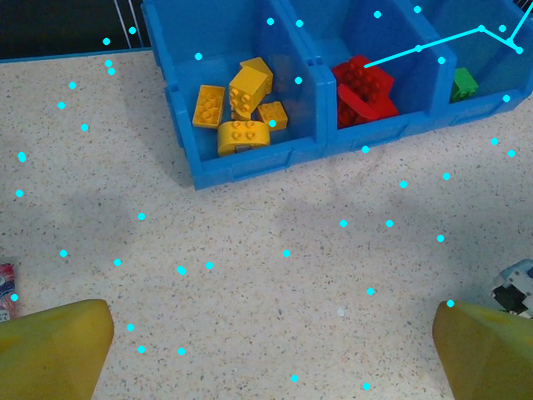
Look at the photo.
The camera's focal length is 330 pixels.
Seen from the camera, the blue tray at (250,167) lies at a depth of 36 centimetres.
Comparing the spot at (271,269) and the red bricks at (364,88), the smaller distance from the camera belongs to the spot at (271,269).
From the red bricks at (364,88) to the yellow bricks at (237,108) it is 17 centimetres.
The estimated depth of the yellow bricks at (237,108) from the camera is 40 centimetres.
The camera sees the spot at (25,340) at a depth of 7 centimetres.
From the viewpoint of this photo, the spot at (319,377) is 31 centimetres away.
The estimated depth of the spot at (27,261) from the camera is 33 centimetres.
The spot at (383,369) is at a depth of 32 centimetres.
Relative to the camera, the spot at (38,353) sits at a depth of 7 centimetres.
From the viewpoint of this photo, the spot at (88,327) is 8 centimetres away.
